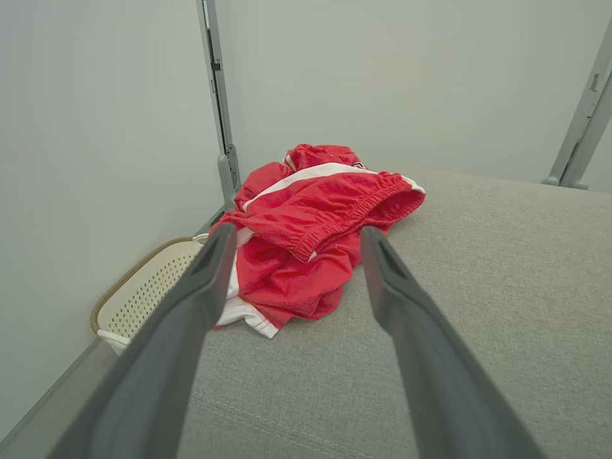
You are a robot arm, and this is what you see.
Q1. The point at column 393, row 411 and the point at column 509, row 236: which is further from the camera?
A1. The point at column 509, row 236.

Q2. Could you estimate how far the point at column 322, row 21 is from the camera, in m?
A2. 0.785 m.

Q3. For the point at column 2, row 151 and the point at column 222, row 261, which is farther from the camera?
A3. The point at column 2, row 151.

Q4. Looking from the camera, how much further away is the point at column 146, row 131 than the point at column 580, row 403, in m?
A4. 0.396 m.

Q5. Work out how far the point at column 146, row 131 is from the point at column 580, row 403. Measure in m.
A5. 0.767 m.

